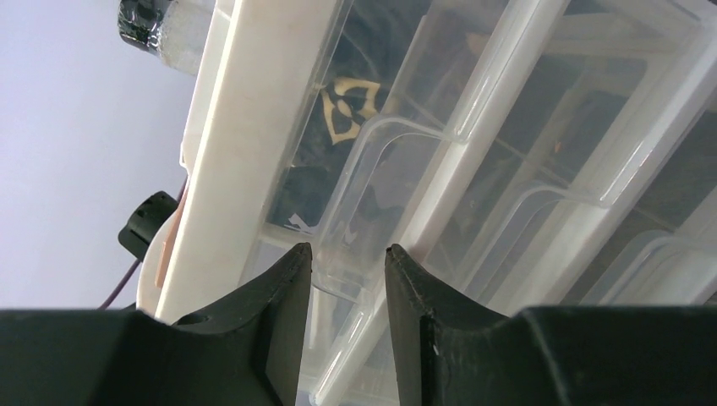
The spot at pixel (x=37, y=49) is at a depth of 66.8cm.
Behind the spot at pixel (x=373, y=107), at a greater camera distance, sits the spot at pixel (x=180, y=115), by 59.0cm.
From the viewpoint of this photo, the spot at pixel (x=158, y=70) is 72.3cm away.
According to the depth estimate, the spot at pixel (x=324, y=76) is 13.3cm from the camera.
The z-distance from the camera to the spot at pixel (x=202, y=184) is 14.2cm.
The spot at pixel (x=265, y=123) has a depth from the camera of 13.4cm.
